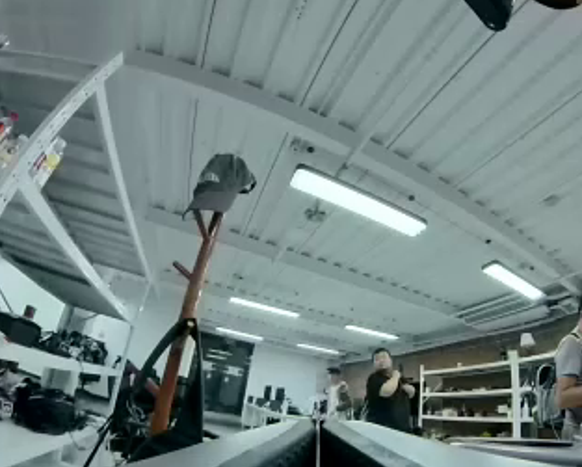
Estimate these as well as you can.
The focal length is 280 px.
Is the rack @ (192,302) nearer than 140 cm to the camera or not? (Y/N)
Y
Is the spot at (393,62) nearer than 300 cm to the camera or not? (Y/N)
Y
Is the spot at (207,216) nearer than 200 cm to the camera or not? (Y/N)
N
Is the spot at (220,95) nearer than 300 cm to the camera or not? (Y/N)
Y
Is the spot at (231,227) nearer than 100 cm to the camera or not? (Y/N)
N
